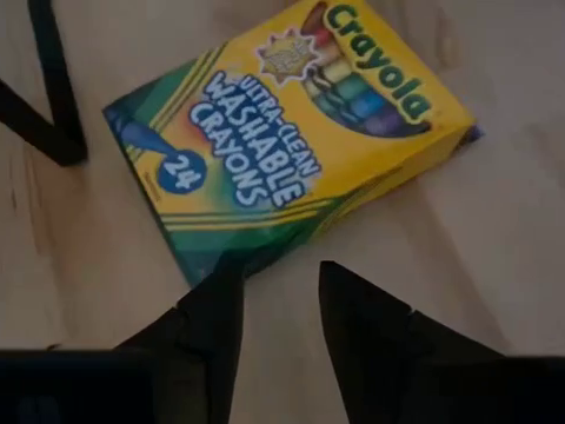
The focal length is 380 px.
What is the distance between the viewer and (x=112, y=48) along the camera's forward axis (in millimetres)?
158

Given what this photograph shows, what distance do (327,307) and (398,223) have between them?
0.05 meters

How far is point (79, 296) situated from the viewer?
124 mm

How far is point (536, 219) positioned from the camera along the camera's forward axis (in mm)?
133

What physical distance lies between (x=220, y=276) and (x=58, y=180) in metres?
0.09

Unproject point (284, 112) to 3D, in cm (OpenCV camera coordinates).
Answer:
(0.0, -3.2, 12.5)

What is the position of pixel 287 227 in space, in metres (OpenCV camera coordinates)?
(0.001, 0.005, 0.113)

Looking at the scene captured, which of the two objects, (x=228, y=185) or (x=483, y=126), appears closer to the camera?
(x=228, y=185)

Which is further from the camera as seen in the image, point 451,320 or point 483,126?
point 483,126

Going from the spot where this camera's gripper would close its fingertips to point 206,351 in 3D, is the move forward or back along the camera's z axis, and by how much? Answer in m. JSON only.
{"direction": "back", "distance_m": 0.052}

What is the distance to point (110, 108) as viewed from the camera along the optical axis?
0.413 ft

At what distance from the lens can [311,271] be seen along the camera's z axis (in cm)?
12.8

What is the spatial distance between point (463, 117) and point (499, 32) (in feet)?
0.22

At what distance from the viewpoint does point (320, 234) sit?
13.0 centimetres

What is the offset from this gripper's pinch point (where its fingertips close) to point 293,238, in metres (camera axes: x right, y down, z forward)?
(0.002, -0.012, 0.006)

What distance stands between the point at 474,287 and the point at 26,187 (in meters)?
0.16

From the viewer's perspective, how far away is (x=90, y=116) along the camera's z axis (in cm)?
14.7

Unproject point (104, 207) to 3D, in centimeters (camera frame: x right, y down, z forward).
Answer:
(-6.5, -0.2, 13.4)

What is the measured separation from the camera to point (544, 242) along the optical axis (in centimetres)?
13.0

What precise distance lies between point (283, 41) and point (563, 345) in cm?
13.1

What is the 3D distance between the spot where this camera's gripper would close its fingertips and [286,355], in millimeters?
26

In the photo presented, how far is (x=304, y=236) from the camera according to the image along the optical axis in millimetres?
119

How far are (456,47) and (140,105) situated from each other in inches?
4.84

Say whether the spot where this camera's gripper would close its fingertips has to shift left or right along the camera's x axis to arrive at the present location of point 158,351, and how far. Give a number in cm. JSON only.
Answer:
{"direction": "left", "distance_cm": 2.1}
